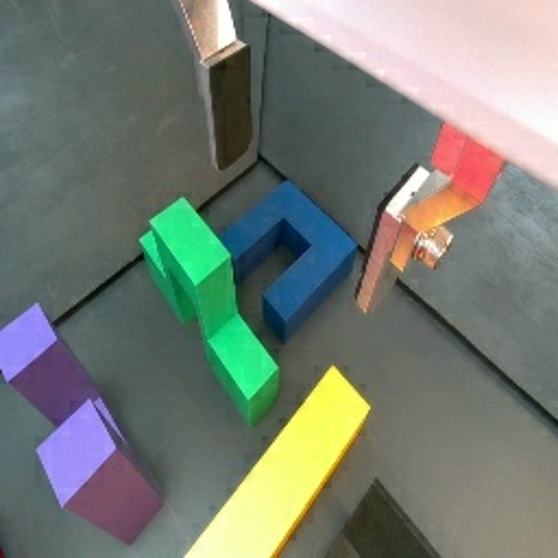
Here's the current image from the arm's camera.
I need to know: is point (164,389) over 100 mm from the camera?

Yes

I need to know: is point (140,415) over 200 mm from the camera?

Yes

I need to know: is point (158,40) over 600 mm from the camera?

No

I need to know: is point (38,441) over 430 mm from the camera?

No

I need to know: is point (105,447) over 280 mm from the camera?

No

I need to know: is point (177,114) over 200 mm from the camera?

Yes

